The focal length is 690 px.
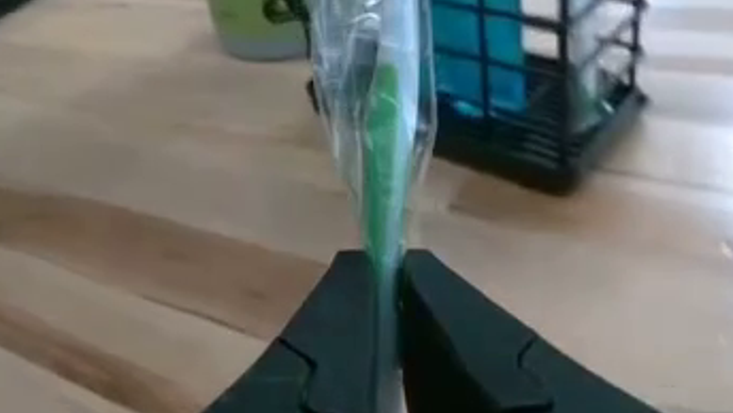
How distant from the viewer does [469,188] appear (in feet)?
1.02

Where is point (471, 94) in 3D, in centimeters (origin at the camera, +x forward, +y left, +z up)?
(31.9, -4.8, 5.2)

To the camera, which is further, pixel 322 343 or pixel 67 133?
pixel 67 133

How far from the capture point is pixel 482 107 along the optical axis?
0.31m

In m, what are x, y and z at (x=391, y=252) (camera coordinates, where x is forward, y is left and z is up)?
(0.102, -0.003, -0.007)

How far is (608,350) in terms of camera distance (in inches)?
9.32

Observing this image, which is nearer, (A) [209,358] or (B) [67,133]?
(A) [209,358]

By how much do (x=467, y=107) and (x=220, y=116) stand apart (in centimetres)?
14.8

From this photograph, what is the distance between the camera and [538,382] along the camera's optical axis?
0.07 metres

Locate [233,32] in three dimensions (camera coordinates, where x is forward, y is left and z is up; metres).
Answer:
(0.427, 0.084, 0.110)

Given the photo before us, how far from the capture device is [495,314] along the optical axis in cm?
8.3

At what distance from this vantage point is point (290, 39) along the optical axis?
0.42 metres

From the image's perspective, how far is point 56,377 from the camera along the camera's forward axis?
261mm

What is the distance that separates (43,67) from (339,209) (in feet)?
0.98

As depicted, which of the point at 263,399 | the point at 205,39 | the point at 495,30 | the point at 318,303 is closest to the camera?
the point at 263,399

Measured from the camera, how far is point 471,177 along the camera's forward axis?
0.32 meters

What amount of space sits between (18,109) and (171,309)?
9.58 inches

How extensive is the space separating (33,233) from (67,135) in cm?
9.1

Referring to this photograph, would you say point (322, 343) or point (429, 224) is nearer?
point (322, 343)

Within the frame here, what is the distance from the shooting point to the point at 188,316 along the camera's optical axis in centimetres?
27.6

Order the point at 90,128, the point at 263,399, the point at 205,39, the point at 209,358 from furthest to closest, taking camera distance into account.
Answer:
the point at 205,39 > the point at 90,128 > the point at 209,358 > the point at 263,399

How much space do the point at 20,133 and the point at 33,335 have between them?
0.18 m

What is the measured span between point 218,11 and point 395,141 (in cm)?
35.7
